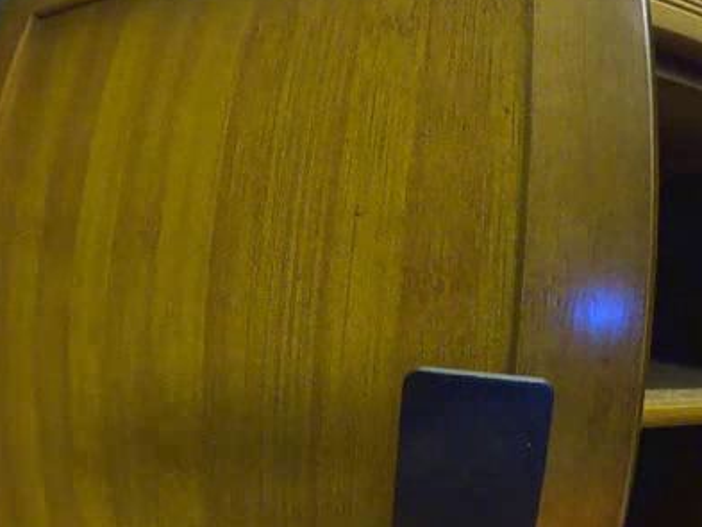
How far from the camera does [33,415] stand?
0.19 metres

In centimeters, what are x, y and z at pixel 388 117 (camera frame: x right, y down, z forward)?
(1.0, -5.1, 17.0)

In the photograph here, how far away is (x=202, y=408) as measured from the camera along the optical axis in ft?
0.58

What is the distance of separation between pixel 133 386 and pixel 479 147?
0.14m

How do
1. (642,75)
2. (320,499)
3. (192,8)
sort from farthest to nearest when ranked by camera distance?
(192,8) → (320,499) → (642,75)

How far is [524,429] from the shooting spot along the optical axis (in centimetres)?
9.8

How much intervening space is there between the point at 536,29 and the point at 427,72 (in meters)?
0.04

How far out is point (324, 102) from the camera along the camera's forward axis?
0.18 metres

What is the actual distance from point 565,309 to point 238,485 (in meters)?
0.12

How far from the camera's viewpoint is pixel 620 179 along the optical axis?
13.9cm

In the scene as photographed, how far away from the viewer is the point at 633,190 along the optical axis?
13.8cm

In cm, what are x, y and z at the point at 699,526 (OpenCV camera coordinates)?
(31.8, 27.6, 40.6)

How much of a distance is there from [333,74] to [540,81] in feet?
0.21

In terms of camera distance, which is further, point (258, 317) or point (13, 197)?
point (13, 197)

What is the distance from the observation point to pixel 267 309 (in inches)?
6.90

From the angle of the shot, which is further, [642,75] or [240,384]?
[240,384]

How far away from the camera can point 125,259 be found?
0.613ft

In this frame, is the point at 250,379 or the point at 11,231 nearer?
the point at 250,379

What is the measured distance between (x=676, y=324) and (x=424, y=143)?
46.2 centimetres

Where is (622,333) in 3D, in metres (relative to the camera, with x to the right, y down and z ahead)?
(0.070, 0.020, 0.134)

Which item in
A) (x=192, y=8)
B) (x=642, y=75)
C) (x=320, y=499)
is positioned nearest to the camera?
(x=642, y=75)

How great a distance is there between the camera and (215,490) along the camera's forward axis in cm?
17.5

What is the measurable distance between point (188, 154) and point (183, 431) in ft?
0.34
